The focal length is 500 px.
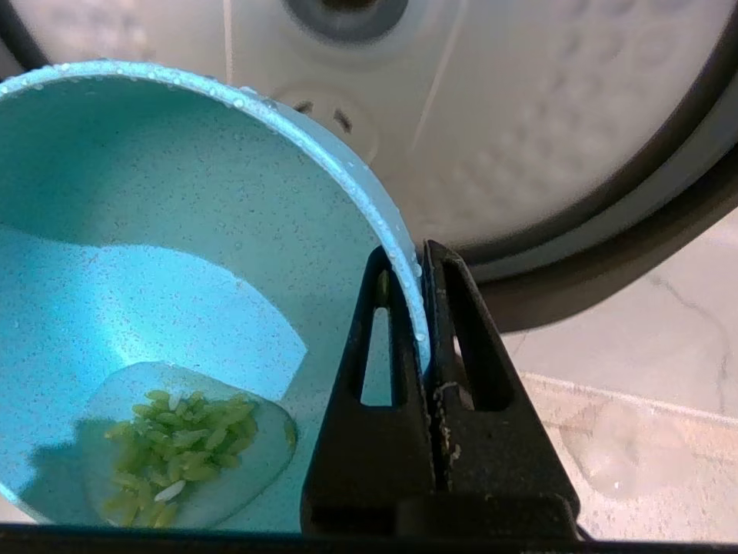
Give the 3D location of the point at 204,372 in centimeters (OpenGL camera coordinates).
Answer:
(-6.0, -3.5, -18.0)

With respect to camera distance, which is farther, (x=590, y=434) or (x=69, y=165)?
(x=590, y=434)

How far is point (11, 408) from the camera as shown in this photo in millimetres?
150

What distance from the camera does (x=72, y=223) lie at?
153mm

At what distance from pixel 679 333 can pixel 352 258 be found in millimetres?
351

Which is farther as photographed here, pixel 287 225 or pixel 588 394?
pixel 588 394

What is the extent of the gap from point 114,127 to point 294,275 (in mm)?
67

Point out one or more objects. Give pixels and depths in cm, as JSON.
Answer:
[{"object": "bowl", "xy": [104, 269], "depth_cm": 16.6}]

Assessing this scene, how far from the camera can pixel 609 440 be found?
0.443m

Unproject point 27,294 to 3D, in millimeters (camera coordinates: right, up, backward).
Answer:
(-107, -5, -153)

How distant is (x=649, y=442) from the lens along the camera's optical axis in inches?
17.49

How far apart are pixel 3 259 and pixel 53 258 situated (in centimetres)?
1.4

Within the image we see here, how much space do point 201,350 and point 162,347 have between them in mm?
14

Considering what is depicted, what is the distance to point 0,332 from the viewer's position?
5.85 inches

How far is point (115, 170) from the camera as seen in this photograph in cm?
14.5

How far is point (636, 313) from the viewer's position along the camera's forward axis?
1.261 feet

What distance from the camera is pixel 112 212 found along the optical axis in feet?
0.511
